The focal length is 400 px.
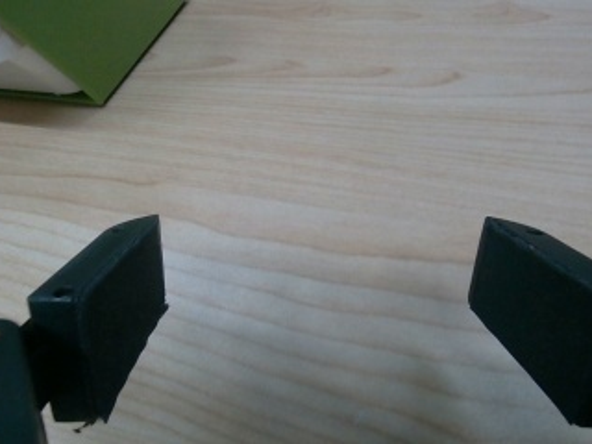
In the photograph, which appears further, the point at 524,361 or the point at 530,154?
the point at 530,154

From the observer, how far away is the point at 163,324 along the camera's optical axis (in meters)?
0.13

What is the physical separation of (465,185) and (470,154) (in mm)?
18

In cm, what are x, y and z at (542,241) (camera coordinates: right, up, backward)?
(5.0, -0.4, -8.3)

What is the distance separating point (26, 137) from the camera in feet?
0.63

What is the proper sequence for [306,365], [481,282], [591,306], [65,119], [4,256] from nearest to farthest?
[591,306] < [481,282] < [306,365] < [4,256] < [65,119]

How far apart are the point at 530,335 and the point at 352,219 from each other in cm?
7.7

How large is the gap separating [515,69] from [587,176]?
2.83 inches

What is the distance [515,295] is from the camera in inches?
3.35

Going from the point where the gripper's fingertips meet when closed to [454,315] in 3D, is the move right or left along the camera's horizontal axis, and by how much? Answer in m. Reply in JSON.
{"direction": "right", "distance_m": 0.045}

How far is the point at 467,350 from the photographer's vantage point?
11.8 cm

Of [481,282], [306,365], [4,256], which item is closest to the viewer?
[481,282]

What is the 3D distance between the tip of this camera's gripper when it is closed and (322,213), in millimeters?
41

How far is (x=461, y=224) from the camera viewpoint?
14.5cm

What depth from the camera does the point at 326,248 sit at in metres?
0.14

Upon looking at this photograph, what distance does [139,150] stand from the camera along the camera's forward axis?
180mm

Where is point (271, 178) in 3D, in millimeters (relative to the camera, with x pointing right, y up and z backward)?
(-10, 18, -164)

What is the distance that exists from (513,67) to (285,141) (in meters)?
0.12

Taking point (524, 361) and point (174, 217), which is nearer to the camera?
point (524, 361)

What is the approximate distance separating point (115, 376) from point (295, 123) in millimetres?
139

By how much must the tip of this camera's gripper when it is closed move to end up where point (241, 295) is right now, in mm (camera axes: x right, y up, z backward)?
(-22, -18, -20)

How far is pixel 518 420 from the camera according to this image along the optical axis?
0.351 feet

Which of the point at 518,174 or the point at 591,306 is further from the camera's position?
the point at 518,174

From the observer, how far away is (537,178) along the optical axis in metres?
0.16

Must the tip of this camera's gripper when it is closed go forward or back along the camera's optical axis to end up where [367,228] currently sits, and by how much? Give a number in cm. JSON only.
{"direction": "forward", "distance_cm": 3.4}

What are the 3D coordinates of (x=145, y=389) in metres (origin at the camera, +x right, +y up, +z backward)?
(-0.045, -0.049, -0.116)

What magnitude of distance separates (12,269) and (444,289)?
0.506 ft
